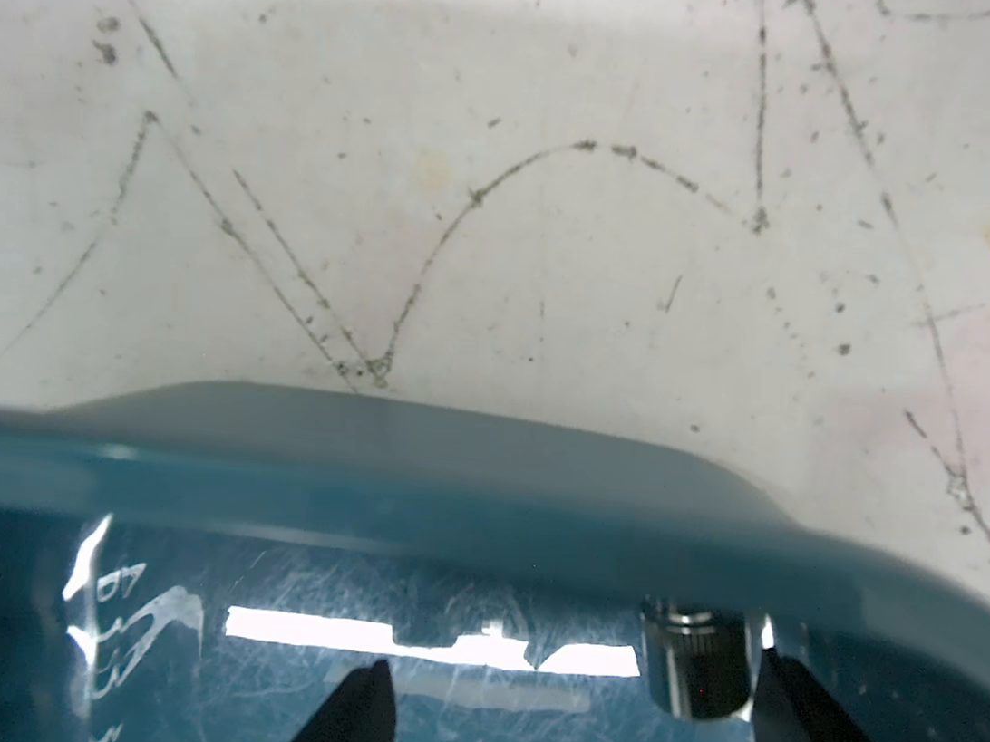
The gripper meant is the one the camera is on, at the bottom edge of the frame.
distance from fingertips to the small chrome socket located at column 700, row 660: 0.022 m.
